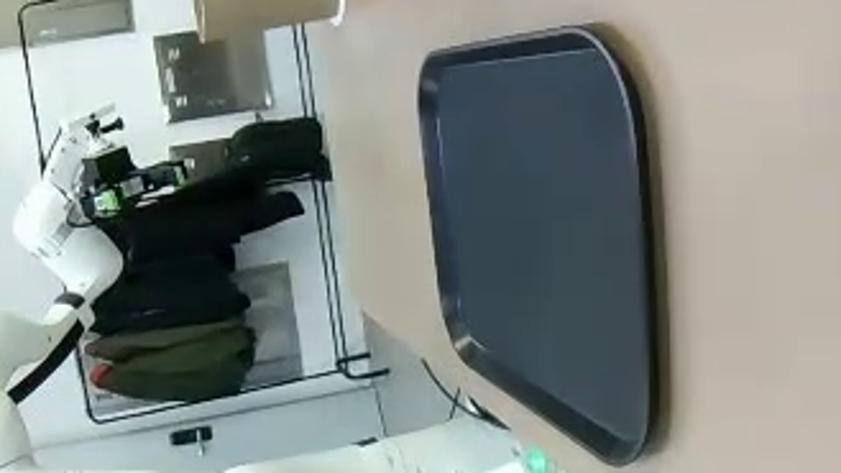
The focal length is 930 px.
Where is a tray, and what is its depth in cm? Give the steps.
Location: (540, 236)
Edges: (523, 36), (567, 433)
Apparent size = sqrt((567 - 523)^2 + (433 - 36)^2) = 399 px
True size: about 26.5 cm
Distance = focal length * true size / apparent size = 930 * 26.5 / 399 = 61.8 cm
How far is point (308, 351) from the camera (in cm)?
454.7
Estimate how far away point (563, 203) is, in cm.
58.0
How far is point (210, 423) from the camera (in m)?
4.55
